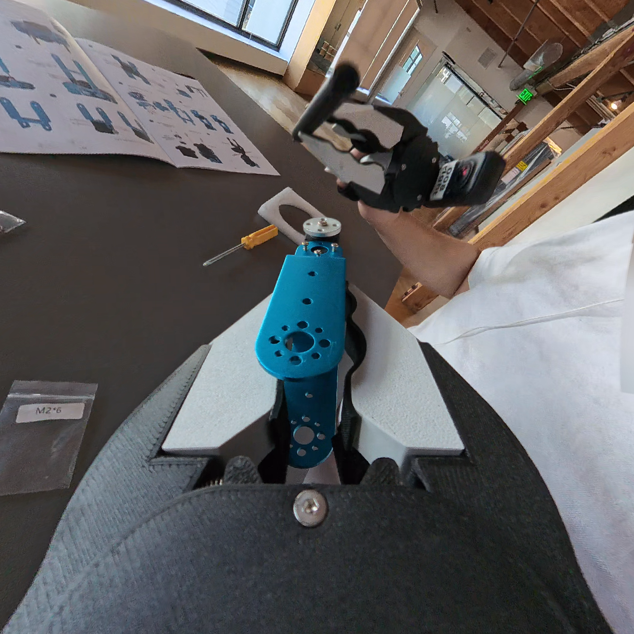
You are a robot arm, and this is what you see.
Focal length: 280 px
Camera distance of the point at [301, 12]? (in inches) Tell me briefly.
That's 187.0 in.
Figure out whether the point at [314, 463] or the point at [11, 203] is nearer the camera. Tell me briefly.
Going with the point at [314, 463].
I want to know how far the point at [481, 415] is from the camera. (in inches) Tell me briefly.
Approximately 2.8 in.
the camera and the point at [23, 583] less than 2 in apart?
no
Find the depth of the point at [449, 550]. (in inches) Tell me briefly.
It's roughly 1.8 in from the lens.
